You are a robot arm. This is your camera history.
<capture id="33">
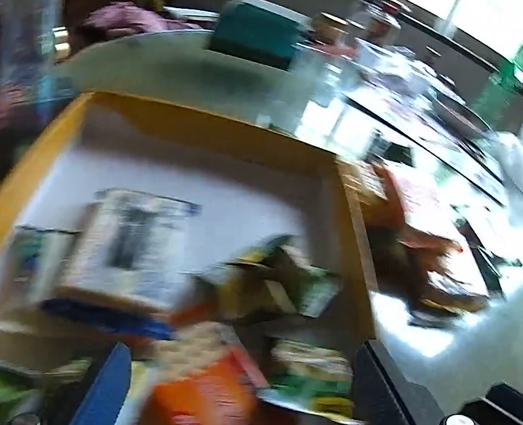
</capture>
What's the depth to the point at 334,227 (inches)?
12.1 in.
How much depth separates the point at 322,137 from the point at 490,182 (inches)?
4.0 in.
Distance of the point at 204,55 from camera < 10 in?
No.
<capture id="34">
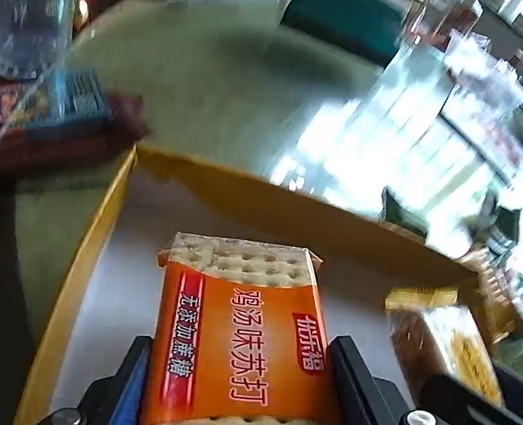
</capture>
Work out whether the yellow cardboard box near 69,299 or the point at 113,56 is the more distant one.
The point at 113,56.
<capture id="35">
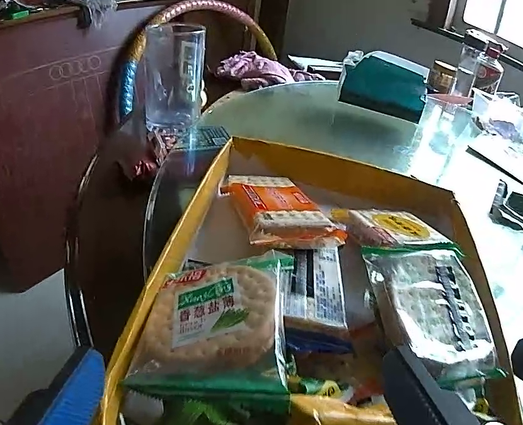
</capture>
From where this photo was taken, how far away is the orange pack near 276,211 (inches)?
10.8 in.
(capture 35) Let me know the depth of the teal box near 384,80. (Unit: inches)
22.7 in.
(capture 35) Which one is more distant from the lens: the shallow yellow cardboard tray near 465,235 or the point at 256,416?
The shallow yellow cardboard tray near 465,235.
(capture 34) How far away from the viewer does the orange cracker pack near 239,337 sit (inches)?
4.2 in.
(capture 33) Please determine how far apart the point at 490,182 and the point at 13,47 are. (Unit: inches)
28.9 in.
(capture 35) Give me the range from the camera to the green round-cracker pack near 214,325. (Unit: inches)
7.2 in.
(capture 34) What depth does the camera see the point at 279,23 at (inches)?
16.1 in.
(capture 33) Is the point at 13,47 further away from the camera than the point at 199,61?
No.
